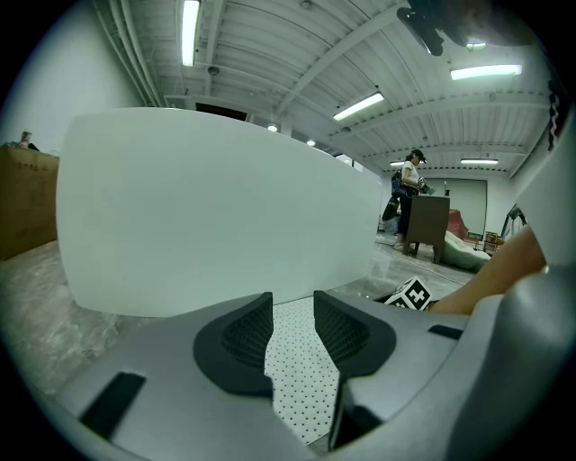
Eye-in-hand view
Where along the depth axis is point column 331, row 248, counting from the camera?
0.5 m
Can you tell how far point column 371, row 134 is from the camera?
3.1 m
What is the distance between the camera and point column 328, row 119?
2.9 m
Less than 1 m from the camera: is that where point column 341, row 182 is?
yep
Please determine whether point column 307, row 111 is closer to the camera than point column 317, row 127.
yep
Less than 0.3 m between the lens and point column 397, row 281?
nope
